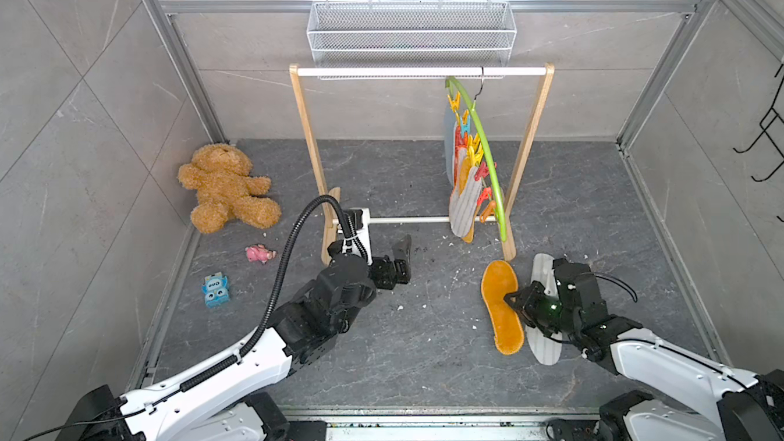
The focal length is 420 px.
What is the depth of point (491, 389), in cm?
81.4
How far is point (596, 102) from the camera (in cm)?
115.8
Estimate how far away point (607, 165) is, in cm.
118.6
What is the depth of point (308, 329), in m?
0.579
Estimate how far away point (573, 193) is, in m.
1.125
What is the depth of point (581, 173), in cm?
116.5
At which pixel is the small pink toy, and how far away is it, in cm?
(258, 253), 96.5 cm
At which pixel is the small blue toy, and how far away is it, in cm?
(216, 285), 92.8 cm
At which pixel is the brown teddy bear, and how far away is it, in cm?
(232, 193), 102.5 cm
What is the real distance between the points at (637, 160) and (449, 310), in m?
0.760
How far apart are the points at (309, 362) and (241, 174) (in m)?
0.657
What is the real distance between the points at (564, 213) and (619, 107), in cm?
36.3
